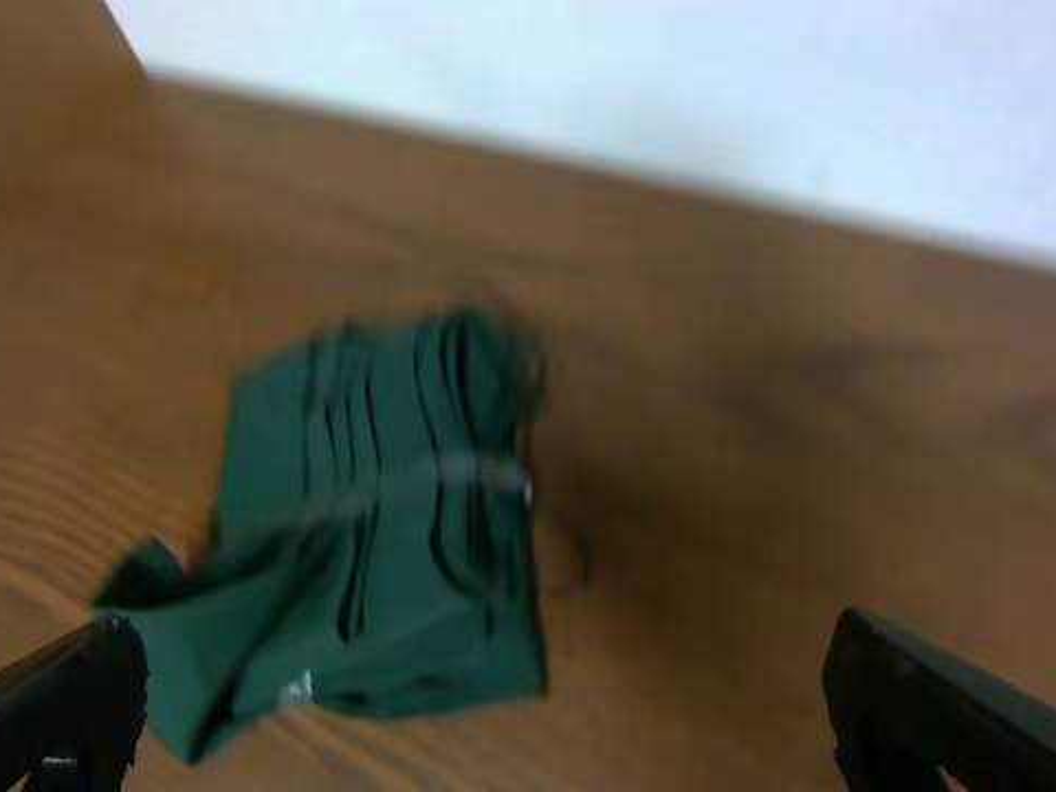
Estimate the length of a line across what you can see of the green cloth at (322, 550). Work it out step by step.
True size ≈ 17.0 cm
Edges: (284, 354), (354, 713)
Size in pixels = √((354 - 284)² + (713 - 354)²) = 366 px
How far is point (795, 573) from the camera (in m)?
0.30
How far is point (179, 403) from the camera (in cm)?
39.0
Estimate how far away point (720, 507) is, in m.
0.32
